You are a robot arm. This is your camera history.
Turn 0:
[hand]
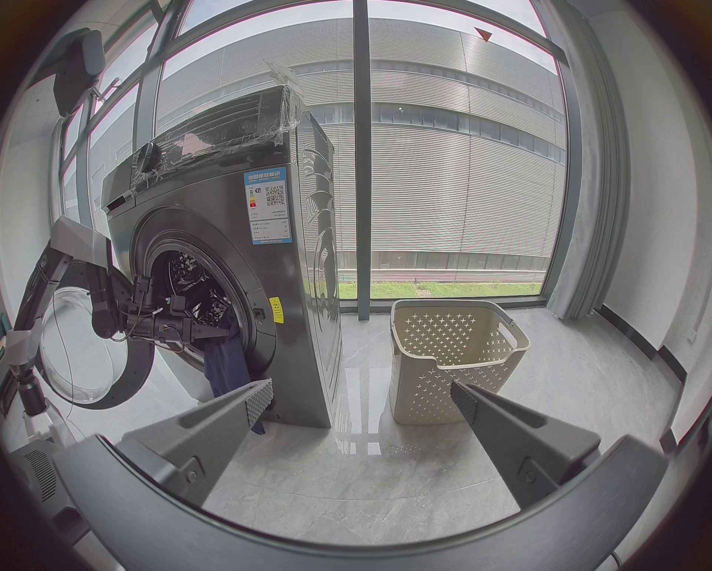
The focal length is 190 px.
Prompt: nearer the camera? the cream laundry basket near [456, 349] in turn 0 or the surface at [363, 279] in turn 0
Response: The cream laundry basket near [456, 349] in turn 0, I think.

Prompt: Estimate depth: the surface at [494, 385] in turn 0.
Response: The camera is 0.442 metres from the surface at [494, 385] in turn 0.

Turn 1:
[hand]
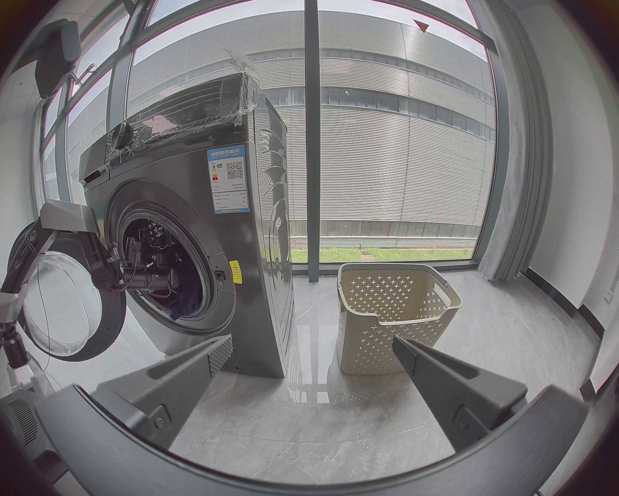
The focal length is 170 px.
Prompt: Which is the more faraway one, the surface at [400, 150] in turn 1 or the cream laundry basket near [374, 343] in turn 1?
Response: The surface at [400, 150] in turn 1 is deeper.

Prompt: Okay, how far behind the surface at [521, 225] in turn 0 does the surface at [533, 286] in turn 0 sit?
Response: That's about 0.226 metres.

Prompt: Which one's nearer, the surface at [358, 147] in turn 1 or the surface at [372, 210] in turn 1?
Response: That's the surface at [358, 147] in turn 1.

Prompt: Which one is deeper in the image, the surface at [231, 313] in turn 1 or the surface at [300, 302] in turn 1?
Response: The surface at [300, 302] in turn 1 is the farther one.

